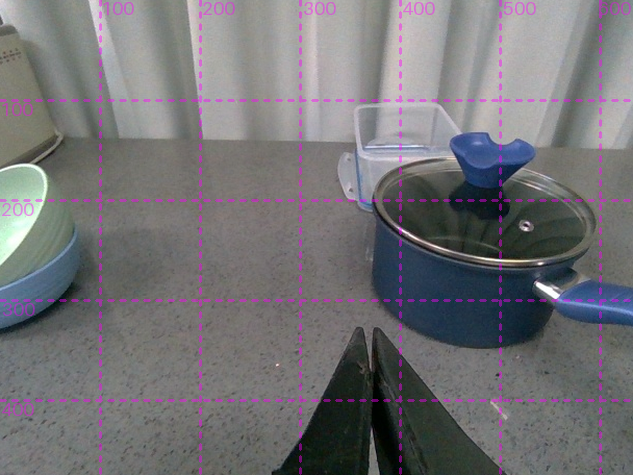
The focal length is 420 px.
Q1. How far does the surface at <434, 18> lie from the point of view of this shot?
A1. 582 millimetres

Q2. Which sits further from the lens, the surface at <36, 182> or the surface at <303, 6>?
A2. The surface at <303, 6>

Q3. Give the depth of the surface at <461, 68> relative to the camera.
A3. 649 millimetres

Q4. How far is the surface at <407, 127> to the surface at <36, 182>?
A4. 512 millimetres

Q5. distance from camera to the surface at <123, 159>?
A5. 649 millimetres

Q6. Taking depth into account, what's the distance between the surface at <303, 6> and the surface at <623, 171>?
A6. 527 millimetres

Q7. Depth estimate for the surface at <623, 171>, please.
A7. 598 millimetres

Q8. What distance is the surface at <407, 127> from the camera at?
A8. 666 millimetres

